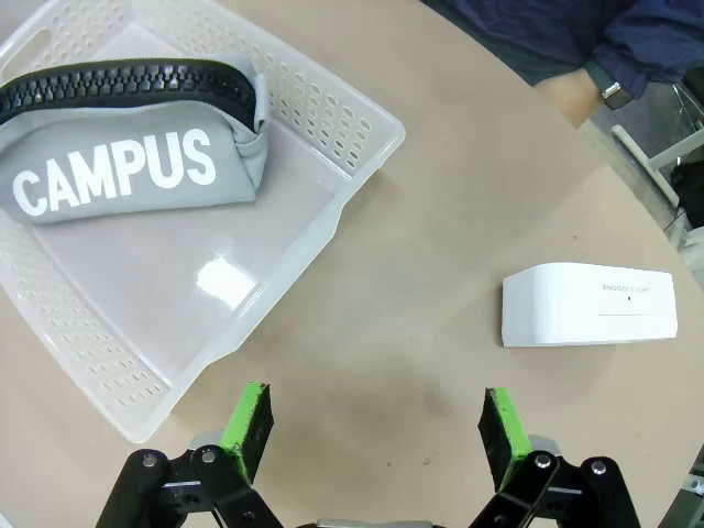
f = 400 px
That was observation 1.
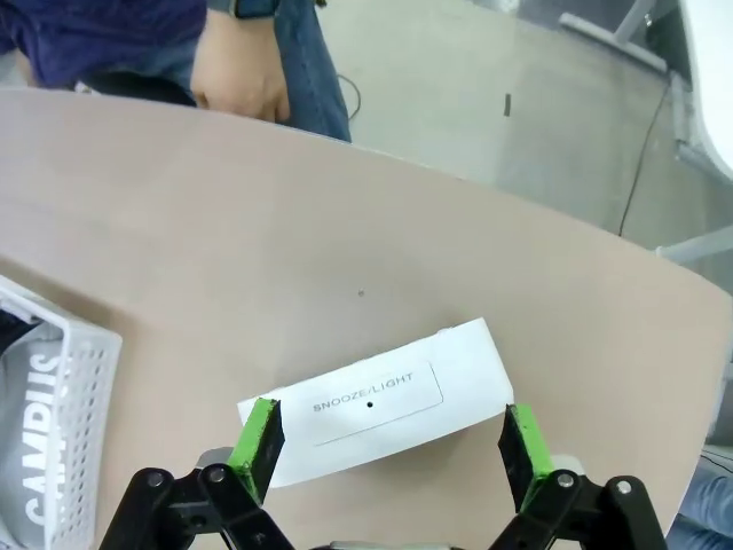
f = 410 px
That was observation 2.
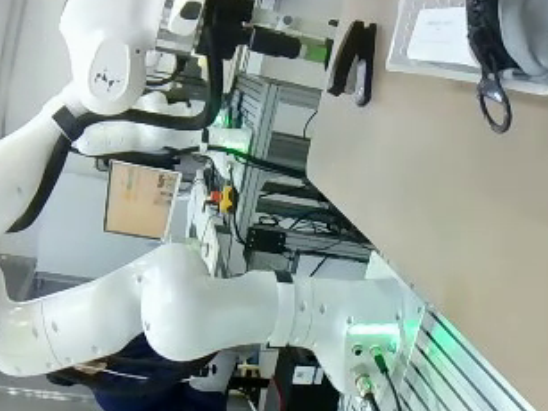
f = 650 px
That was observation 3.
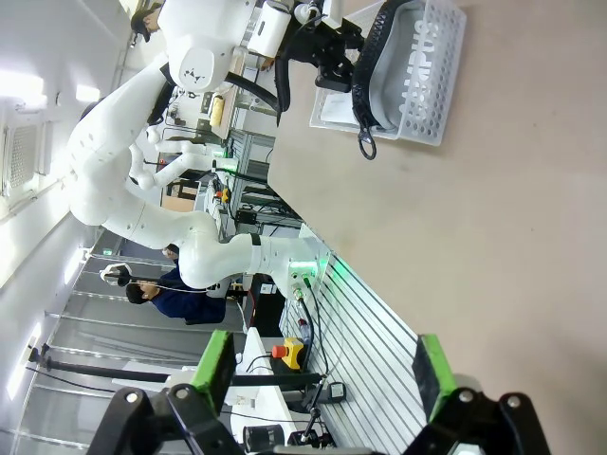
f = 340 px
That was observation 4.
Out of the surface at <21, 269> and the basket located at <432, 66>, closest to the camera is the basket located at <432, 66>.
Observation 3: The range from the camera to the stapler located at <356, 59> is 92.7 centimeters.
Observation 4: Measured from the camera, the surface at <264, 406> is 104.0 centimeters away.
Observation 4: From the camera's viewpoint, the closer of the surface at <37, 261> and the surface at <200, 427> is the surface at <200, 427>.
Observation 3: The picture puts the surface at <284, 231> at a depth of 272.2 centimeters.
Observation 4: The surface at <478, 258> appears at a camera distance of 33.0 centimeters.
